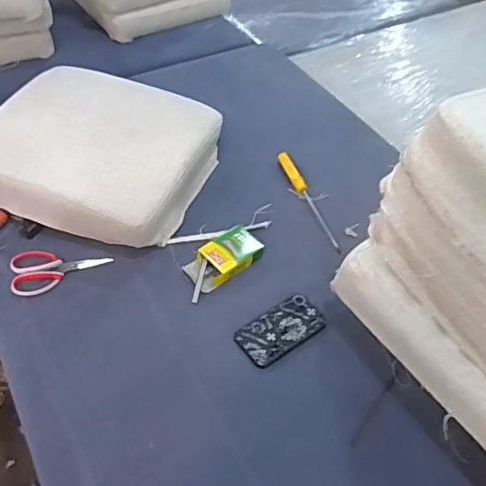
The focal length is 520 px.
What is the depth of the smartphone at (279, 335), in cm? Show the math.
Opposite edges: (244, 353), (314, 305)
Actual span across the line of sight ≈ 15.2 cm
Span in the image = √((314 − 244)² + (353 − 305)²) = 85 px
Distance = focal length × actual span ÷ span in the image = 520 × 15.2 ÷ 85 = 93.0 cm
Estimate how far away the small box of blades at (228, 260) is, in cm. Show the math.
Opposite edges: (190, 280), (254, 236)
Actual span across the line of sight ≈ 15.1 cm
Span in the image = √((254 − 190)² + (280 − 236)²) = 78 px
Distance = focal length × actual span ÷ span in the image = 520 × 15.1 ÷ 78 = 100.7 cm
